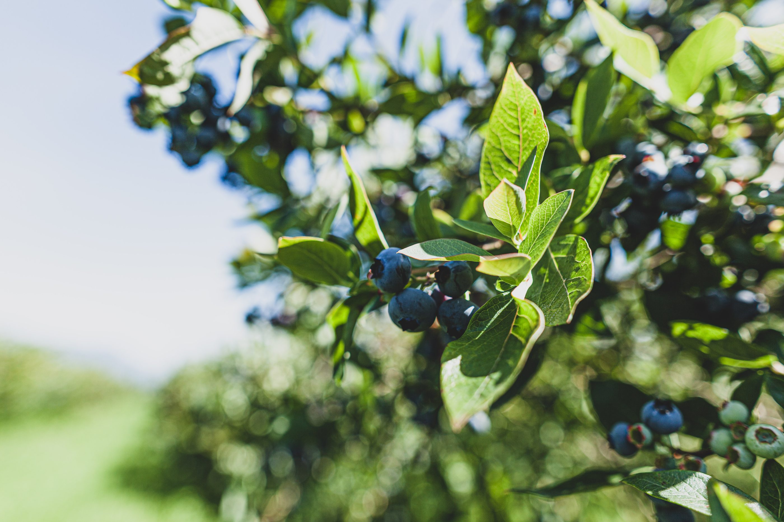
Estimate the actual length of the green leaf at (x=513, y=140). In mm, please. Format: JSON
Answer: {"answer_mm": 50}
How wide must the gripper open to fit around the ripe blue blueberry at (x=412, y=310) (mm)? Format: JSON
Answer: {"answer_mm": 16}
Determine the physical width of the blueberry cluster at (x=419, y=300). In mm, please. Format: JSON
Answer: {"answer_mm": 37}
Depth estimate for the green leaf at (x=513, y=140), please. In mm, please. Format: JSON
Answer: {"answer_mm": 133}
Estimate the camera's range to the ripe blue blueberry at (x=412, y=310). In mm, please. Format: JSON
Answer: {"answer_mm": 144}
